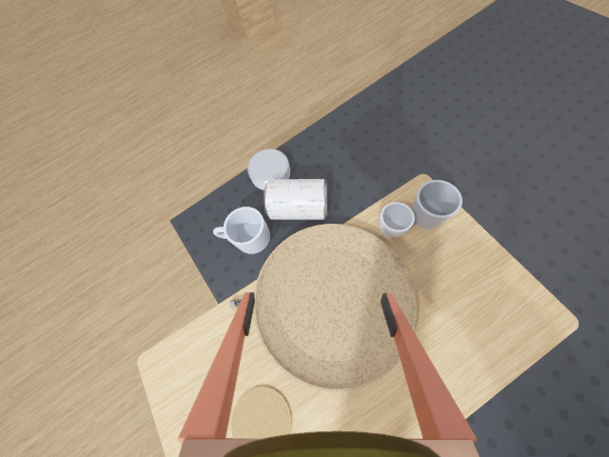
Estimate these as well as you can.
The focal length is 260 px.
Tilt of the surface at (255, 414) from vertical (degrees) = 90°
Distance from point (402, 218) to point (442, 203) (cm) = 8cm
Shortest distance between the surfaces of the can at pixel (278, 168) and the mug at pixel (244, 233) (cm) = 7cm
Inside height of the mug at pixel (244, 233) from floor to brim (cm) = 5cm
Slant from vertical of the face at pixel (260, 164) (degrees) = 90°
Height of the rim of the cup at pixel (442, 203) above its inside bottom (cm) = 6cm
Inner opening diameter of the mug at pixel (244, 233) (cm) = 6cm
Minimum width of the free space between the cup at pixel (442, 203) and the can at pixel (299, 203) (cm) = 15cm
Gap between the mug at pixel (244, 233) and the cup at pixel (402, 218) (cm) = 20cm
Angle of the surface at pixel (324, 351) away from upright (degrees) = 90°
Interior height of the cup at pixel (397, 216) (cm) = 5cm
